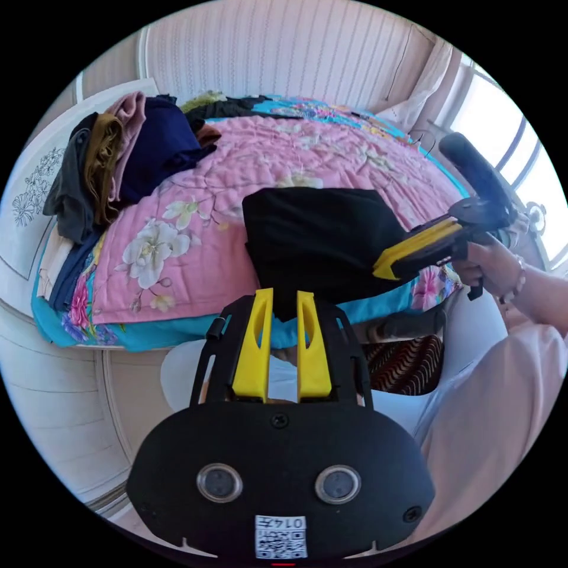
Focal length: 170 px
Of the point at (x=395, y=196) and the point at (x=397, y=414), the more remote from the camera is the point at (x=395, y=196).
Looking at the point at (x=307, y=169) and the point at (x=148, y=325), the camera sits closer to the point at (x=148, y=325).
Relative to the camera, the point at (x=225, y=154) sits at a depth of thirty-five centimetres.
